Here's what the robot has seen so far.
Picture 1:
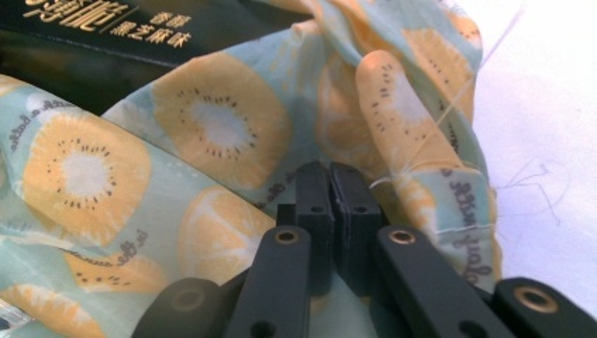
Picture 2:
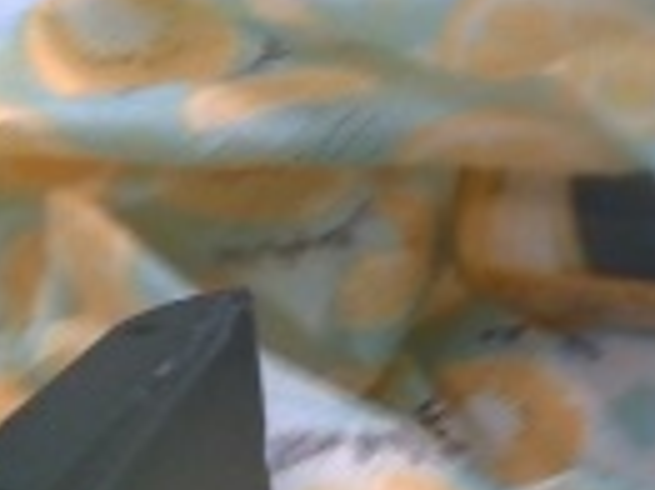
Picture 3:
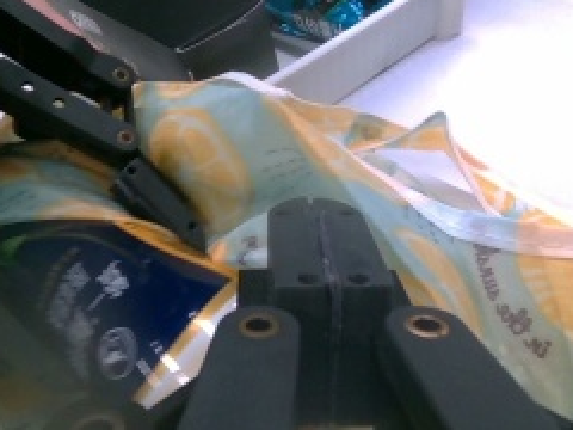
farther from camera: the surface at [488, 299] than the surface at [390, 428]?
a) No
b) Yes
b
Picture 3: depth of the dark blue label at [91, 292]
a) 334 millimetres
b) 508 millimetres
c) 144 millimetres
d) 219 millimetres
c
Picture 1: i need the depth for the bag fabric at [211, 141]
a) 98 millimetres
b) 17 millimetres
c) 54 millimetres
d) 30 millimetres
a
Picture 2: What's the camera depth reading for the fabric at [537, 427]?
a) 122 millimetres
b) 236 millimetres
b
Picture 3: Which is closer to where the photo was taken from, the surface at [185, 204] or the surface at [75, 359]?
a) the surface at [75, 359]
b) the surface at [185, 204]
a
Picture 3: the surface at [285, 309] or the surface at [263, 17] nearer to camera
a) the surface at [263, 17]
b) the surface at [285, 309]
b
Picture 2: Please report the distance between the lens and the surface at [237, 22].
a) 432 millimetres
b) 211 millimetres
b
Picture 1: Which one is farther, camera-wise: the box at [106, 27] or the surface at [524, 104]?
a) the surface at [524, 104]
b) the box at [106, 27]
a
